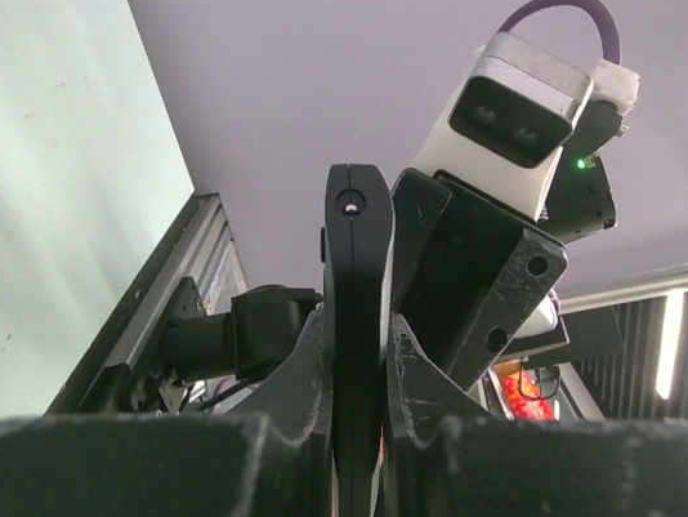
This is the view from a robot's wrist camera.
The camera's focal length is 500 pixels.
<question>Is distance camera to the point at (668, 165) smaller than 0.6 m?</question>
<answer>No.</answer>
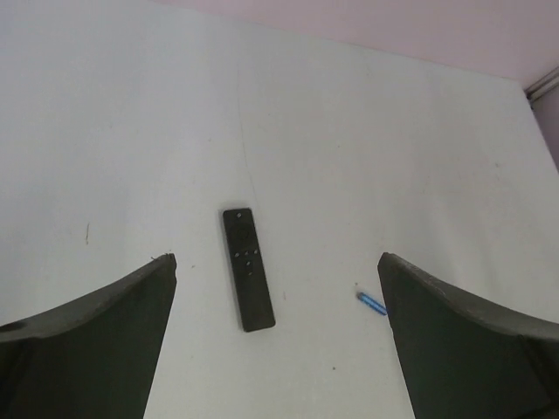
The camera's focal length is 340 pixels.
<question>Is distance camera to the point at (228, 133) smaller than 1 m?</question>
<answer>Yes.</answer>
